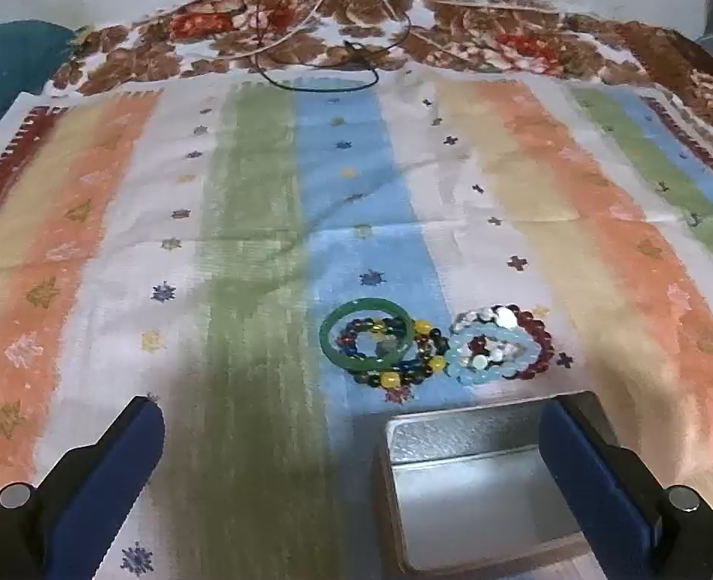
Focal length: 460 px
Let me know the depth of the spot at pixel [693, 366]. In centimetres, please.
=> ~34.9 cm
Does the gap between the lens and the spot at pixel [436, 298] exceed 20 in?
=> no
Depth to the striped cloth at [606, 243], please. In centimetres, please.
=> ~45.6 cm
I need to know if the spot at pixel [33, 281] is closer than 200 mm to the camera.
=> no
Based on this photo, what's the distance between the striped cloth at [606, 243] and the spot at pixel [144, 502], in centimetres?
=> ~49.8 cm
